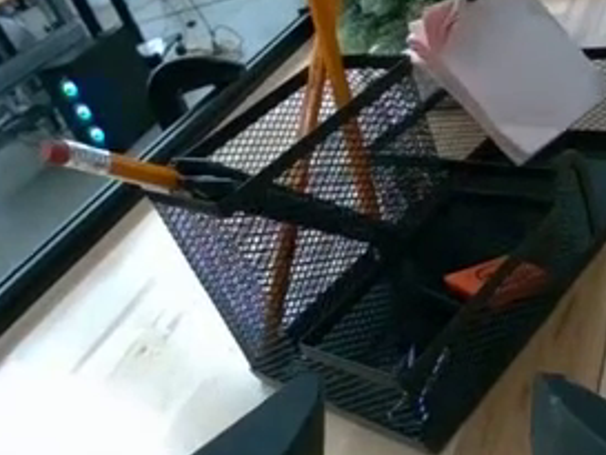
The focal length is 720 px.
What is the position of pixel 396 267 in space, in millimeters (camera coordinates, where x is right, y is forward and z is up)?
(41, 308, -17)

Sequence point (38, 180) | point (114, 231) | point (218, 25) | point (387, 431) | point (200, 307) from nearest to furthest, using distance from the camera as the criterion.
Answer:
1. point (387, 431)
2. point (200, 307)
3. point (114, 231)
4. point (38, 180)
5. point (218, 25)

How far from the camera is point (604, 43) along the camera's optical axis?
478mm

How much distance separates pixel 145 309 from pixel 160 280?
0.027m

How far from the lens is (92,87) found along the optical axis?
3.773m

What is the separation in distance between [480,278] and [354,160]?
0.068 m

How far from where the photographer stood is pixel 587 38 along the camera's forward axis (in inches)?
19.43

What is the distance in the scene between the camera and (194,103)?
2.278 feet

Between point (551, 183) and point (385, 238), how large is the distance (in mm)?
72

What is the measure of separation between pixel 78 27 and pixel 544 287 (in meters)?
4.135

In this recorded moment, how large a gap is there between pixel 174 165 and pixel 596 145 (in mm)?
224

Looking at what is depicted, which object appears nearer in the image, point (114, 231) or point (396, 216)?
point (396, 216)

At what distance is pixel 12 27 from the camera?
157.23 inches

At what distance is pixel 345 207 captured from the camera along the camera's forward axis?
11.33 inches

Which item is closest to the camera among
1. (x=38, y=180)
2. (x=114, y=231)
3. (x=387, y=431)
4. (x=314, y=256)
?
(x=387, y=431)

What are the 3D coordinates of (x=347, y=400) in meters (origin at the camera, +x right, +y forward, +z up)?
(0.017, 0.274, -0.067)

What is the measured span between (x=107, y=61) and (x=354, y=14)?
3.627 metres

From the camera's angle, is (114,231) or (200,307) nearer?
(200,307)

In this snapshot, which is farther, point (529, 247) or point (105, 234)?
point (105, 234)

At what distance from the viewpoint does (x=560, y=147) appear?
374mm

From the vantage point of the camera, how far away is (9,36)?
13.003 feet

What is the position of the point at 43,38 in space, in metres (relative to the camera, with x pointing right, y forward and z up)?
(-1.324, 3.946, 0.963)

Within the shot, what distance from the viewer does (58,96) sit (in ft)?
12.389
